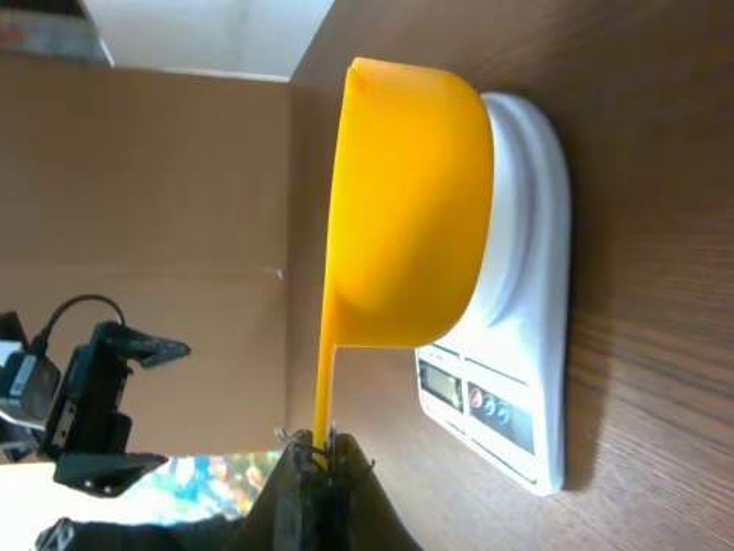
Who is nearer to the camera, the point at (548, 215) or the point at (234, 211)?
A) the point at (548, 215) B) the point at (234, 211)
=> A) the point at (548, 215)
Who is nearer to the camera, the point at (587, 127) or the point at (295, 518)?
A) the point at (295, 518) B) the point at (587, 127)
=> A) the point at (295, 518)
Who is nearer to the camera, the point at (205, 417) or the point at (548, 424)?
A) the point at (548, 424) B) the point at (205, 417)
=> A) the point at (548, 424)
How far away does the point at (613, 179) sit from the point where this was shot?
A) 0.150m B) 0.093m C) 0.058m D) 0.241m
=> D) 0.241m
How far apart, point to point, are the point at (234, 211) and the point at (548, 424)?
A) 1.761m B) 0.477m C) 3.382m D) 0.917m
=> D) 0.917m
